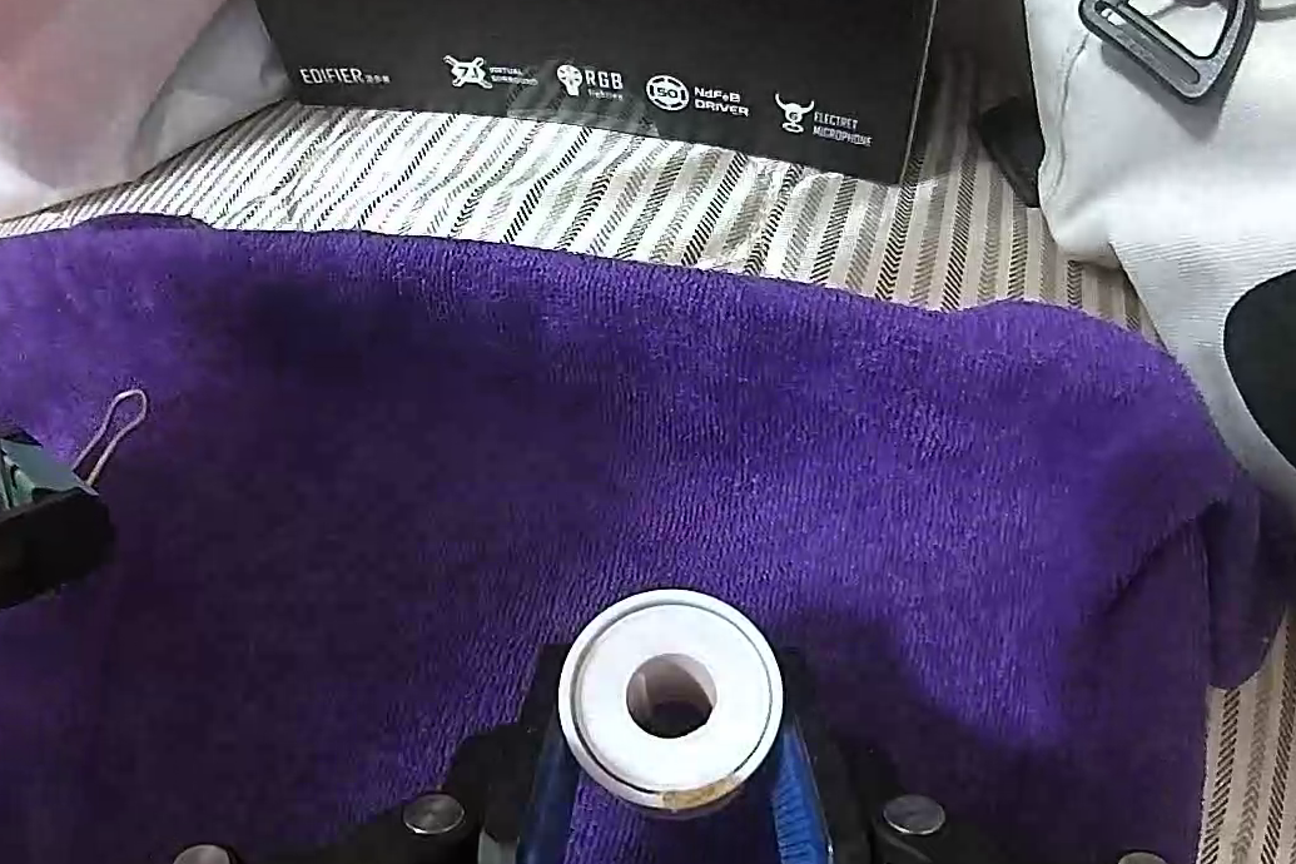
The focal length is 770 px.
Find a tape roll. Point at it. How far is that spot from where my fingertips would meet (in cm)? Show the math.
Where the fingertips would meet: at (681, 683), depth ≈ 12.9 cm
Tape roll: at (668, 685), depth ≈ 10.3 cm
Ahead = object depth - fingertip depth = 10.3 - 12.9 = -2.6 cm
Right of the fingertips ≈ -0.2 cm
Down from the fingertips ≈ -0.7 cm
Distance = √(ahead² + right² + down²) = √((-2.6)² + (-0.2)² + (-0.7)²) = 2.7 cm
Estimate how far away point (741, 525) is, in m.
0.139
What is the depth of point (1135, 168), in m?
0.129
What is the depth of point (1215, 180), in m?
0.110
